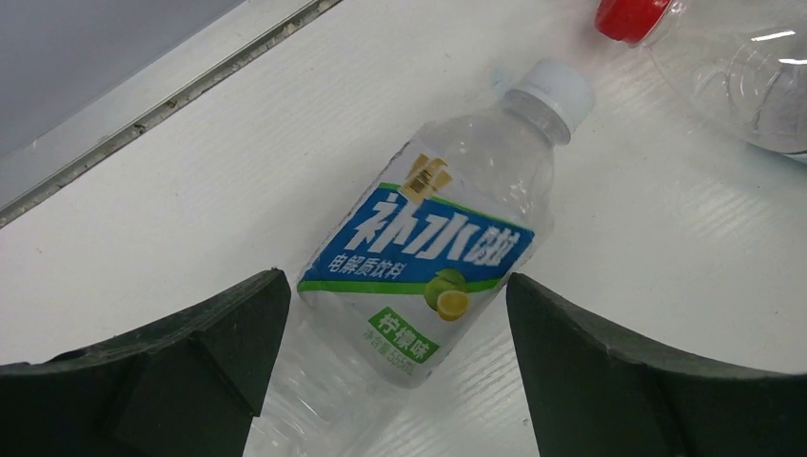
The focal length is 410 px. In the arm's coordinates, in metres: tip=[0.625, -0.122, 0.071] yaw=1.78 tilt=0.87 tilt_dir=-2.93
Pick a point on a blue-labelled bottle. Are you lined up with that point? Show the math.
Blue-labelled bottle: pixel (432, 252)
Where the gripper would land if it went straight down: (396, 279)
Gap right in the picture ≈ 0.013 m
Gap up in the picture ≈ 0.010 m
Picture right, in the arm's axes = (cos(yaw), sin(yaw)) = (cos(1.78), sin(1.78)) = (-0.208, 0.978)
Picture up, in the arm's axes = (-sin(yaw), cos(yaw)) = (-0.978, -0.208)
Move = gap right × picture right + gap up × picture up = 0.013 × (-0.208, 0.978) + 0.010 × (-0.978, -0.208) = (-0.012, 0.011) m
Target = tip + move = (0.625, -0.122) + (-0.012, 0.011) = (0.613, -0.111) m
Distance to move = √((-0.012)² + 0.011²) = 0.016 m
Lined up (within 0.02 m)? 0.016 < 0.02, so yes
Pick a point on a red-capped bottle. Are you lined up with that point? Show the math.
Red-capped bottle: pixel (734, 67)
Where the gripper would land if it went straight down: (396, 279)
Gap right in the picture ≈ 0.167 m
Gap up in the picture ≈ 0.099 m
Picture right, in the arm's axes = (cos(yaw), sin(yaw)) = (cos(1.78), sin(1.78)) = (-0.208, 0.978)
Picture up, in the arm's axes = (-sin(yaw), cos(yaw)) = (-0.978, -0.208)
Move = gap right × picture right + gap up × picture up = 0.167 × (-0.208, 0.978) + 0.099 × (-0.978, -0.208) = (-0.132, 0.143) m
Target = tip + move = (0.625, -0.122) + (-0.132, 0.143) = (0.493, 0.021) m
Distance to move = √((-0.132)² + 0.143²) = 0.195 m
Lined up (within 0.02 m)? 0.195 ≥ 0.02, so no
